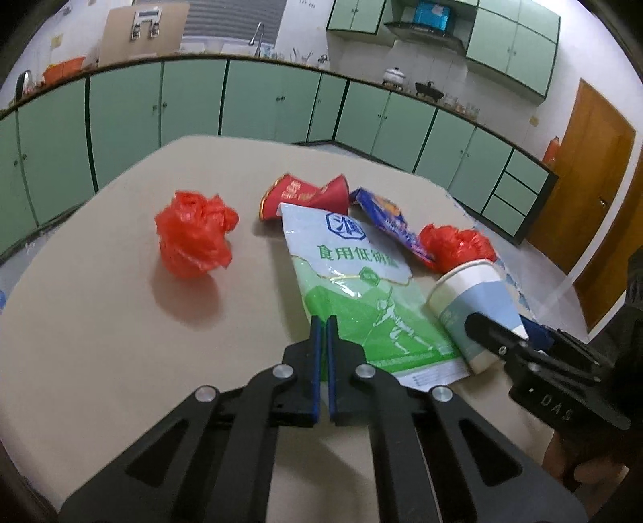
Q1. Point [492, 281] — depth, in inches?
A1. The camera is 6.1 in from point [492, 281].

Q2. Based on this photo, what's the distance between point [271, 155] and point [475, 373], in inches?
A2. ~16.3 in

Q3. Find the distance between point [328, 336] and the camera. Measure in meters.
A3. 0.106 m or so.

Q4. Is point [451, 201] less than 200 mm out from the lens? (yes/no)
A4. no

